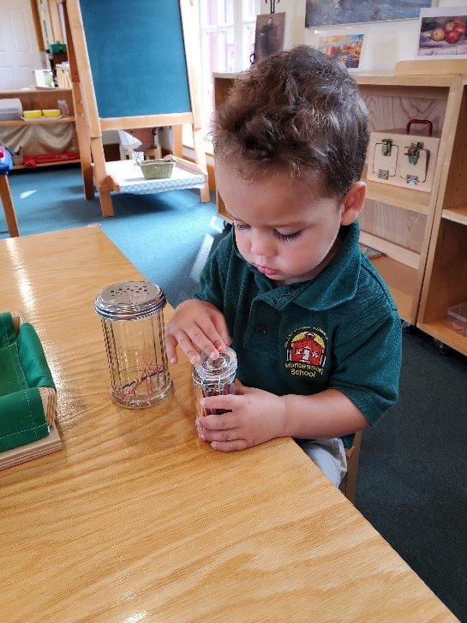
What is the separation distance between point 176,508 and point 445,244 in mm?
1555

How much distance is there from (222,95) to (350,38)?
86cm

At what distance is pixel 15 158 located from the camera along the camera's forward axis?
15.7 ft

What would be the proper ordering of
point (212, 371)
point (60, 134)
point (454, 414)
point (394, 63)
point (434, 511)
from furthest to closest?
point (60, 134)
point (394, 63)
point (454, 414)
point (434, 511)
point (212, 371)

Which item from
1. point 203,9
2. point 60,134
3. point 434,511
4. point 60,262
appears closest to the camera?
point 60,262

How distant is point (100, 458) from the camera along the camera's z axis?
1.63 ft

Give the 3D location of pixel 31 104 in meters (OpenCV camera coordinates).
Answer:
(-1.99, -2.05, 4.91)

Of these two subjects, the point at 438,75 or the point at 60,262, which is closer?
the point at 60,262

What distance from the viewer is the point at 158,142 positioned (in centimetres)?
497

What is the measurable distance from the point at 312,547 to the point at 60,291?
24.0 inches

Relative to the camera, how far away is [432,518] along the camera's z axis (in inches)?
46.1

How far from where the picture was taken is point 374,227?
244 cm

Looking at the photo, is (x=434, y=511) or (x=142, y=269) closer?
(x=434, y=511)

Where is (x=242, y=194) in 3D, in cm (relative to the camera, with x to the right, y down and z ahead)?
(1, -12, 51)

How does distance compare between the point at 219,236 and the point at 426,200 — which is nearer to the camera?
the point at 426,200

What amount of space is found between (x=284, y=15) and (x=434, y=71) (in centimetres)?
129

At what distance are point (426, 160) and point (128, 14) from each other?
2.29m

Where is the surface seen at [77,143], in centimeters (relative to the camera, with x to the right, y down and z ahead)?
(-157, -169, 501)

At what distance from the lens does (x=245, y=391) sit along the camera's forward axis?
54 cm

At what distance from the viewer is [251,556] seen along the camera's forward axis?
0.39m

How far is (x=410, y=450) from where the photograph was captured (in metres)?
1.38

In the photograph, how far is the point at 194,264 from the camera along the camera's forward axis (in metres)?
2.62

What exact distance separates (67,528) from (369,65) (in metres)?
2.27
